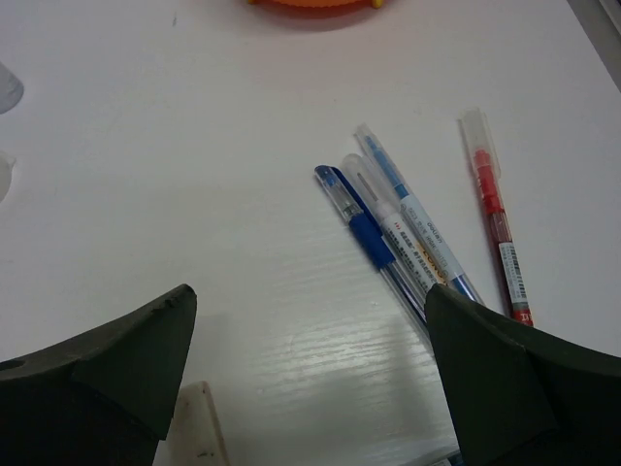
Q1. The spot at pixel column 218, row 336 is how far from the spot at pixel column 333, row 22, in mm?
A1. 218 millimeters.

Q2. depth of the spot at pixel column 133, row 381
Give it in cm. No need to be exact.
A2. 10 centimeters.

